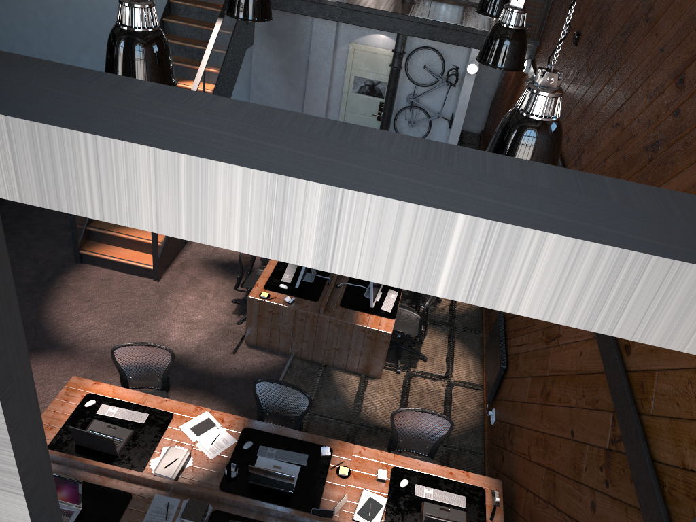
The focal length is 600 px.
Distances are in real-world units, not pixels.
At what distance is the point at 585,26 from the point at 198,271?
5.80 m

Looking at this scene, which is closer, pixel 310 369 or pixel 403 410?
pixel 403 410

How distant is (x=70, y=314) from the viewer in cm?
746

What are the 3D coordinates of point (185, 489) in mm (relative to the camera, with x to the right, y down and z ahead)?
(-1302, 1831, 4840)

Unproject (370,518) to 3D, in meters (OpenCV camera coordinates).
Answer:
(0.18, 2.10, 4.93)

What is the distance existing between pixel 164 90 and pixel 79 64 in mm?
14381

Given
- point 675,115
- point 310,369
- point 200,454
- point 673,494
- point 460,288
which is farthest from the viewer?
point 310,369

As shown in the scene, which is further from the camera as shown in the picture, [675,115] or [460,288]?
[675,115]

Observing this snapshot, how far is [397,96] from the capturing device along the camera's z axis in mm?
11609

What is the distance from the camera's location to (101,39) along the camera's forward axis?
12595 millimetres

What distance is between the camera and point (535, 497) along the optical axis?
4760 mm

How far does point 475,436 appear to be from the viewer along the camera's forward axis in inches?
268

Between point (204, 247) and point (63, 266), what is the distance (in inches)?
76.4

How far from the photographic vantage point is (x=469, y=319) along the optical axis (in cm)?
858

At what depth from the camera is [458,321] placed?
848 cm

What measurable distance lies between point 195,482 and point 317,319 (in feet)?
8.27

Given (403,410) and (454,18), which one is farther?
(454,18)

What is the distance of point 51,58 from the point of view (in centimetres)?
1302

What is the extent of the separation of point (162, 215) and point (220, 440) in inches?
210

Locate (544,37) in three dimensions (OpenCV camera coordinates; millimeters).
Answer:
(2948, -3345, 9029)

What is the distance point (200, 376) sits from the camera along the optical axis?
6.92 metres

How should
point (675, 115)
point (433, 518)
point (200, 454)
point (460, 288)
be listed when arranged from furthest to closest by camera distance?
point (200, 454) → point (433, 518) → point (675, 115) → point (460, 288)

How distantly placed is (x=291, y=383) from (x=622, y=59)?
475 centimetres
